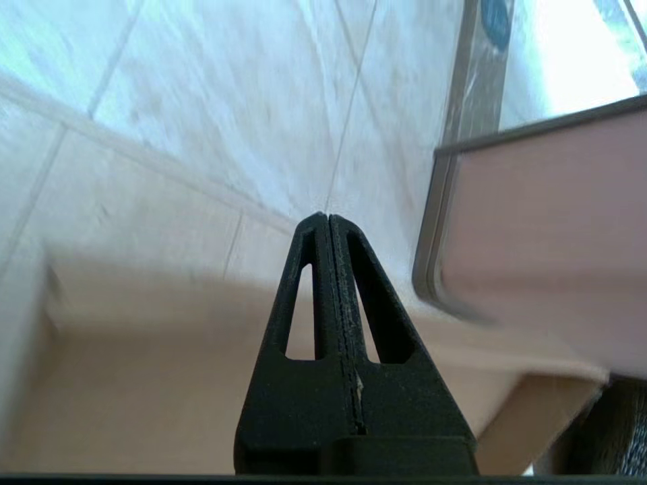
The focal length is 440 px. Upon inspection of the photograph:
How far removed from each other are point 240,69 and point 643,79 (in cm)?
173.1

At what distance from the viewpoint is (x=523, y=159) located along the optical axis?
670 millimetres

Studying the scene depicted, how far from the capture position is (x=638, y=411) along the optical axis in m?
0.931

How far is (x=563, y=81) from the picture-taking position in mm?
1203

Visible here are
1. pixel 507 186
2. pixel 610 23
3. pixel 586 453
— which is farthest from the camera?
pixel 610 23

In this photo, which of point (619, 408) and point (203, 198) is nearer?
point (203, 198)

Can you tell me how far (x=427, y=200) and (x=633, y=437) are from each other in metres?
0.653

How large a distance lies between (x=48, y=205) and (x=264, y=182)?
241 mm

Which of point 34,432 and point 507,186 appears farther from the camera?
point 507,186

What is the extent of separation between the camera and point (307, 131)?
0.588 metres

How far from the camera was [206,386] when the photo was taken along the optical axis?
0.451 metres

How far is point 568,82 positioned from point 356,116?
2.854 feet

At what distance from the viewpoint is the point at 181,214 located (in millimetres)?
457

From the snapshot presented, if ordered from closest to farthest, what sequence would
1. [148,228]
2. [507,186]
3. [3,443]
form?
[3,443] → [148,228] → [507,186]

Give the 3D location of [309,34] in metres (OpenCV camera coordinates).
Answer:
(-0.020, -0.291, 0.613)

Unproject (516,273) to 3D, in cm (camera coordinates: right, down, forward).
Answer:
(25.7, 4.1, 60.3)

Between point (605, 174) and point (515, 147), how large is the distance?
14.1 cm

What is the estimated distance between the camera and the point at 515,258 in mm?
612

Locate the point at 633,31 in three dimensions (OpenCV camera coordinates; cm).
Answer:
(102.5, -69.8, 152.5)

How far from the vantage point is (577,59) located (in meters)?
1.301

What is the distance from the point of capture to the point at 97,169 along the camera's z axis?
403mm

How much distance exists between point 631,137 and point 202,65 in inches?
21.09

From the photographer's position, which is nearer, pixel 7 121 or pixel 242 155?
pixel 7 121
